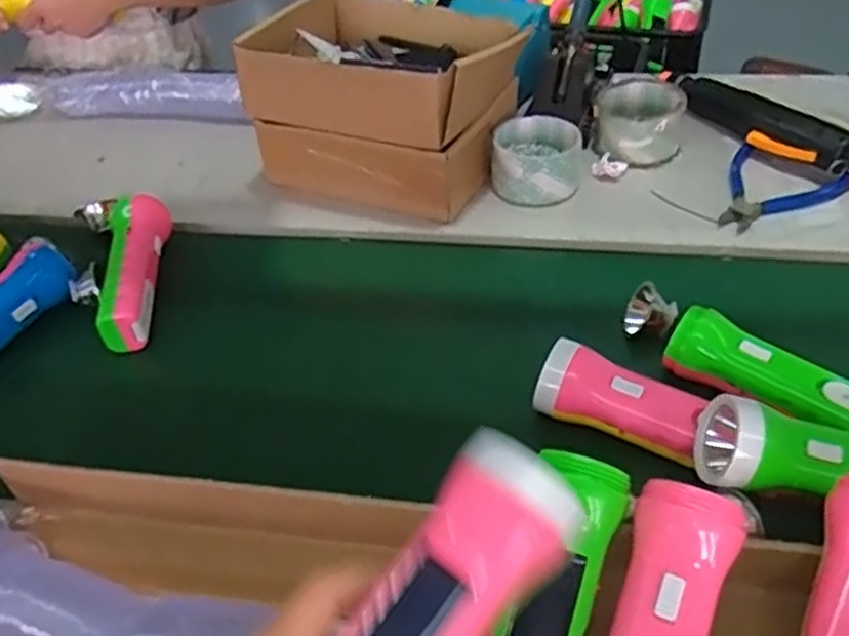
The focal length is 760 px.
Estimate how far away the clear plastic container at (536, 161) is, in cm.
72.8
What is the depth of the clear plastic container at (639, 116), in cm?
76.5
